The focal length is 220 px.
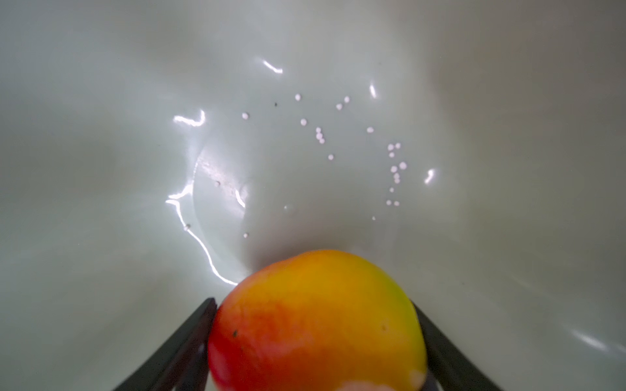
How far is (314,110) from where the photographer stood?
91 millimetres

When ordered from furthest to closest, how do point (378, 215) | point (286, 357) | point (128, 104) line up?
point (378, 215)
point (128, 104)
point (286, 357)

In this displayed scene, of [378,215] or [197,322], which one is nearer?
[197,322]

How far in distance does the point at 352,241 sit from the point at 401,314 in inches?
1.83

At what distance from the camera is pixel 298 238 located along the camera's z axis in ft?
0.366

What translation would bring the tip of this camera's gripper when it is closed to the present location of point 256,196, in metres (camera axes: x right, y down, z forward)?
(-0.022, -0.045, 0.010)

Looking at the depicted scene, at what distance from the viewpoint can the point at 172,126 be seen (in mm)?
92

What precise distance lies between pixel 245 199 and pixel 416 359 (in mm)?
84

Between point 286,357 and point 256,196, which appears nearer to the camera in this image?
point 286,357

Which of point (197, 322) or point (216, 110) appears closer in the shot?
point (197, 322)

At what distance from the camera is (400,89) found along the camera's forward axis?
87 millimetres

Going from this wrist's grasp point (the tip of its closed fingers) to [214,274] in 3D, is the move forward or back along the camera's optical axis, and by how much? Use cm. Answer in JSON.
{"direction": "forward", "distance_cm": 2.5}

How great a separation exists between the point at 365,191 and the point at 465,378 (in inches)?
2.58

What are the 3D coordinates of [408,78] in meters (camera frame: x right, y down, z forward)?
(0.041, -0.040, 0.086)

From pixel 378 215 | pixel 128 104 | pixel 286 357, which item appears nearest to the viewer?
pixel 286 357

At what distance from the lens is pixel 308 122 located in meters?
0.093

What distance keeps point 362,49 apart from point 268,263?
4.00 inches

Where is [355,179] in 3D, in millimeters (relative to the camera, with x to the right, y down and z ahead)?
(24, -3, 101)

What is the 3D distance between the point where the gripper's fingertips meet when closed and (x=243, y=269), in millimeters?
41

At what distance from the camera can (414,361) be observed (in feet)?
0.195

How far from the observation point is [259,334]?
0.211 ft

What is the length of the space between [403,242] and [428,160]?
0.129ft

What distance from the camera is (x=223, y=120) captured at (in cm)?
9.3

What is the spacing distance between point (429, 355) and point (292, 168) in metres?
0.077

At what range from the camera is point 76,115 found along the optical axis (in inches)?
3.00

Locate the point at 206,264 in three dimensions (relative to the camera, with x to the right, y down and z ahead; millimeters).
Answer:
(-52, 40, 117)

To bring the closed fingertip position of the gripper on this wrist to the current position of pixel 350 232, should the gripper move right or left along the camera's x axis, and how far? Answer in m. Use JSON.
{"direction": "right", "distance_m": 0.024}
